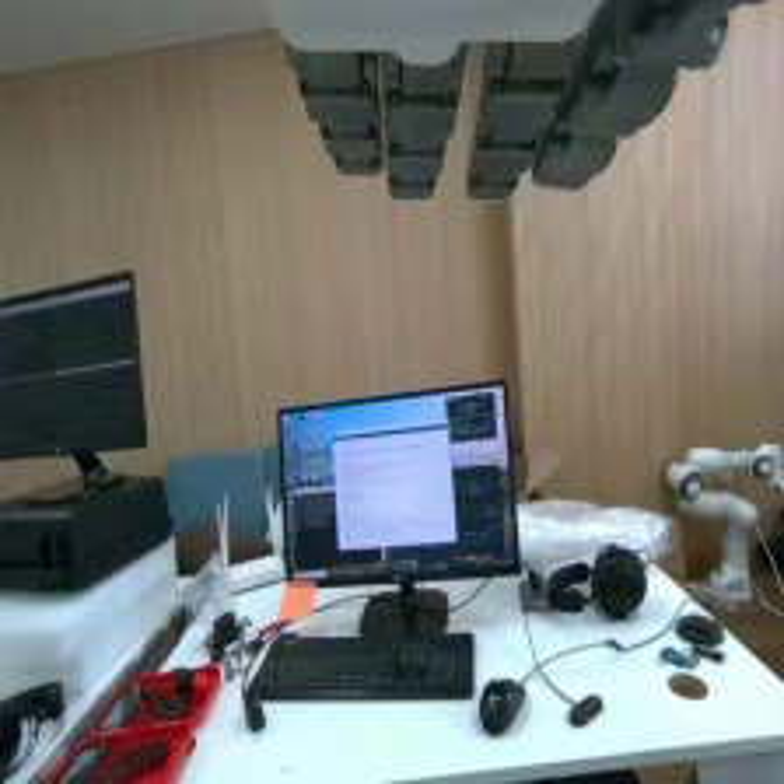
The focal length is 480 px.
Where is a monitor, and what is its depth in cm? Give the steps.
Location: (397, 484)
Endpoints: (283, 512), (513, 494)
Apparent size = √((513 − 283)² + (512 − 494)²) = 231 px
Physical size ≈ 53.7 cm
Distance from the camera = focal length × physical size ÷ apparent size = 480 × 53.7 ÷ 231 = 111.6 cm
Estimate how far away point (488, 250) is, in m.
2.81
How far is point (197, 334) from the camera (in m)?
2.91
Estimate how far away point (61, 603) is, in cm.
106.0
